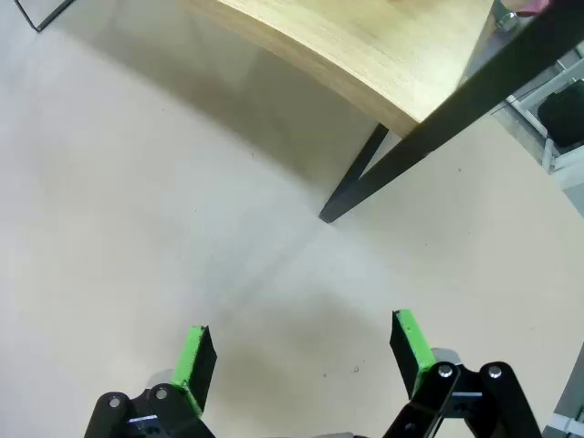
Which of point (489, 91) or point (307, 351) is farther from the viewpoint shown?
point (307, 351)

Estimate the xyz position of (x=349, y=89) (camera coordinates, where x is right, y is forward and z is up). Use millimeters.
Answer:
(22, 115, 51)

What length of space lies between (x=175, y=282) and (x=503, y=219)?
31.0 centimetres

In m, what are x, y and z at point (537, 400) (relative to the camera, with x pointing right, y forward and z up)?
(0.280, 0.258, -0.200)

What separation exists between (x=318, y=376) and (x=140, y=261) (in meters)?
0.166

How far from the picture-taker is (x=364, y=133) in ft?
0.906

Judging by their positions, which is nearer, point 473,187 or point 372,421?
point 372,421

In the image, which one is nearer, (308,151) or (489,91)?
(489,91)

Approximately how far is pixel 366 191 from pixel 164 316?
17.4 centimetres

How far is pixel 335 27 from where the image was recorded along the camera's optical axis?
0.103 meters

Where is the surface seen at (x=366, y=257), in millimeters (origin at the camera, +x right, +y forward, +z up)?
(60, 259, -26)

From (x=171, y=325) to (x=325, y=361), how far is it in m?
0.123

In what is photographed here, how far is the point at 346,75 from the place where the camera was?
0.108m

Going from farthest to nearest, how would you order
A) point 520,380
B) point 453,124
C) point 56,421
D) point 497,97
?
point 520,380
point 56,421
point 453,124
point 497,97

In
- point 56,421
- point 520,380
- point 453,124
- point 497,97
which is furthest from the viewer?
point 520,380

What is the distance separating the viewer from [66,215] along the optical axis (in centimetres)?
23.3

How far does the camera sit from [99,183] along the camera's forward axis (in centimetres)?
24.1

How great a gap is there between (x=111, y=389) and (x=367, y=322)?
21.8cm

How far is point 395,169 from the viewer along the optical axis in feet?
0.450

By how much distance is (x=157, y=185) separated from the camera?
9.73 inches

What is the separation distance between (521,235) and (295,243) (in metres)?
0.239

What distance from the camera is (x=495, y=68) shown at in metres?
0.066

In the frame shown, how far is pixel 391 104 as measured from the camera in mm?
106
